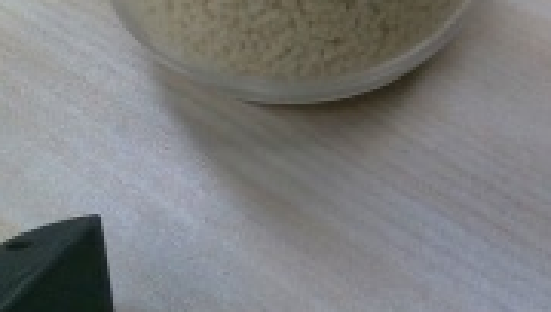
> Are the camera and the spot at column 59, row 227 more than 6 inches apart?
Nope.
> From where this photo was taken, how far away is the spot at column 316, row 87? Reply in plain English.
The z-distance from the camera to the spot at column 316, row 87 is 5.4 inches.
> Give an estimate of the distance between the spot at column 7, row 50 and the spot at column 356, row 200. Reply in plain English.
In the real scene, the spot at column 7, row 50 and the spot at column 356, row 200 are separated by 3.7 inches, point to point.
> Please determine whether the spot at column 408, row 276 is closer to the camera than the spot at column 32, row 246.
Nope.
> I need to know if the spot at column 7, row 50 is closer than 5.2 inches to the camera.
Nope.
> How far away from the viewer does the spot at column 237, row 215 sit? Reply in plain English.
The camera depth at the spot at column 237, row 215 is 5.5 inches.
